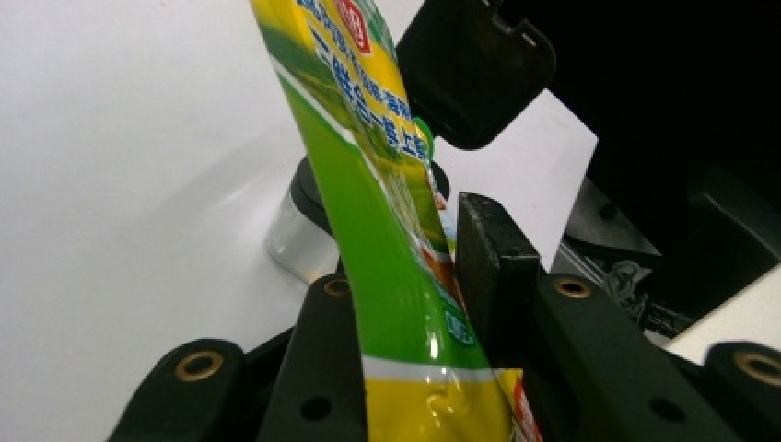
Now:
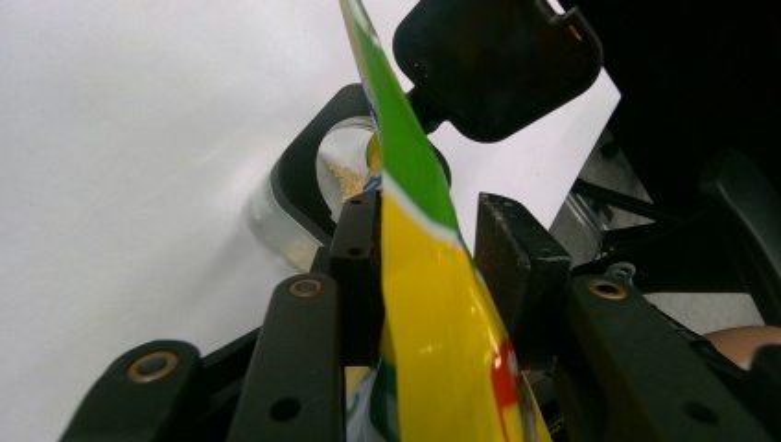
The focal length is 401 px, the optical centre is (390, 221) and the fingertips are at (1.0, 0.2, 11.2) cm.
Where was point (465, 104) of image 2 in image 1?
[451, 118]
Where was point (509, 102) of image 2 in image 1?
[488, 109]
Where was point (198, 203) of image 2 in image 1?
[222, 237]
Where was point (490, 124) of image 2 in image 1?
[475, 133]
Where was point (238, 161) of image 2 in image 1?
[258, 200]
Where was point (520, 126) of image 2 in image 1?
[502, 127]
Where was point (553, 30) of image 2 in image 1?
[511, 40]
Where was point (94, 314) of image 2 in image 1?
[130, 337]
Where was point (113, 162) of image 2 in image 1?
[147, 203]
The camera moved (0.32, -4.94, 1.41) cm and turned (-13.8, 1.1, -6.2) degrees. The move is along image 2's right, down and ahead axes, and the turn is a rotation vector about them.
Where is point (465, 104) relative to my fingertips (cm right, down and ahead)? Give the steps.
Same point in image 1: (451, 118)
Lens distortion: small
With the camera's turn undone = (451, 118) rotated by (13.8, -1.1, 6.2) degrees = (466, 15)
Shift in y = 15 - 104 = -89 px
Pixels from centre = 15 - 221 = -206 px
Depth = (focal length · move down - pixels from centre · move ahead) / shift = (401 · (-4.94) - (-206) · 1.41) / (-89) = (-1980.94 - (-290.46)) / (-89) = -1690.48 / (-89) = 19.0 cm
Right of the camera = (x - centre x) · depth / focal length = (465 - 390) · 19.0 / 401 = 3.6 cm
Down from the camera = (y - centre y) · depth / focal length = (104 - 221) · 19.0 / 401 = -5.5 cm
Offset = (right, down, depth) - fingertips = (3.6, -5.5, 19.0) - (1.0, 0.2, 11.2) = (2.6, -5.7, 7.8) cm
If I closed now, would that point be between the fingertips? no
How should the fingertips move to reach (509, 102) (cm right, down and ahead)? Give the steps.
Same point in image 1: (488, 109)
Lens distortion: small
With the camera's turn undone = (488, 109) rotated by (13.8, -1.1, 6.2) degrees = (508, 9)
Shift in y = 9 - 102 = -93 px
Pixels from centre = 9 - 221 = -212 px
Depth = (focal length · move down - pixels from centre · move ahead) / shift = (401 · (-4.94) - (-212) · 1.41) / (-93) = (-1980.94 - (-298.92)) / (-93) = -1682.02 / (-93) = 18.1 cm
Right of the camera = (x - centre x) · depth / focal length = (509 - 390) · 18.1 / 401 = 5.4 cm
Down from the camera = (y - centre y) · depth / focal length = (102 - 221) · 18.1 / 401 = -5.4 cm
Offset = (right, down, depth) - fingertips = (5.4, -5.4, 18.1) - (1.0, 0.2, 11.2) = (4.4, -5.6, 6.9) cm
If I closed now, would that point be between the fingertips? no
